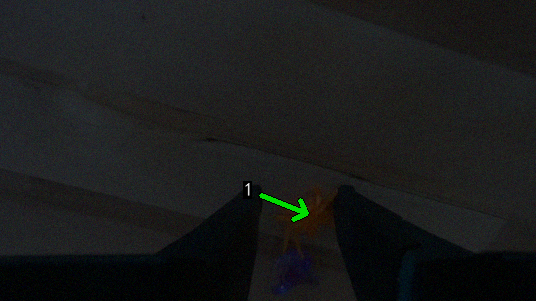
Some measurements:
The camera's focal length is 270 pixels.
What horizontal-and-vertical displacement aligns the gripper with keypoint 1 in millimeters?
3 mm right and 6 mm down should do it.

